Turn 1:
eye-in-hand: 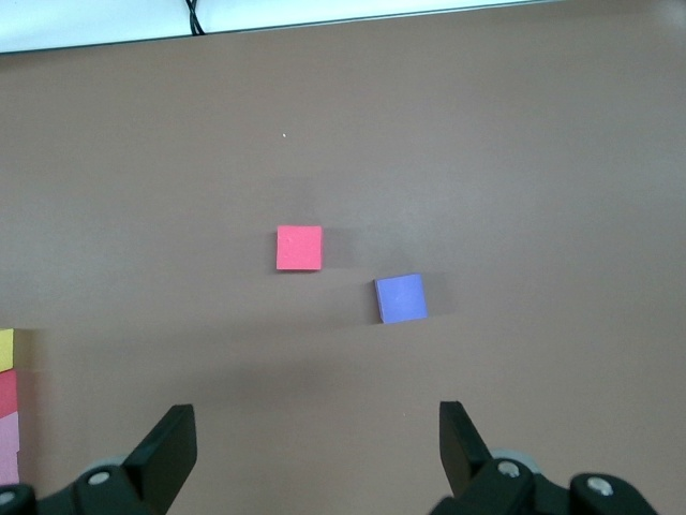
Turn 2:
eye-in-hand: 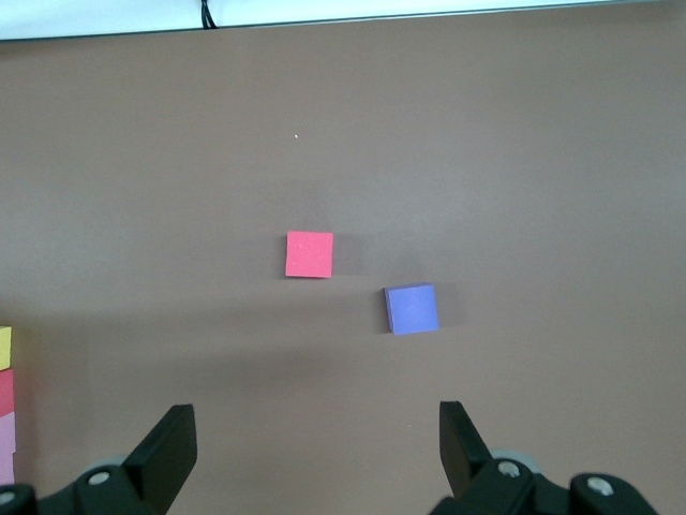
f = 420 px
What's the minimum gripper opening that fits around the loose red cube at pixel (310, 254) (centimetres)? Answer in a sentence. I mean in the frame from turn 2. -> To grasp the loose red cube at pixel (310, 254), the gripper must open about 6.0 centimetres.
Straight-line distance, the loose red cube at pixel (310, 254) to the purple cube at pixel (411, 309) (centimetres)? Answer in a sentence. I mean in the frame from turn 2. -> Going straight from the loose red cube at pixel (310, 254) to the purple cube at pixel (411, 309) covers 15.0 centimetres.
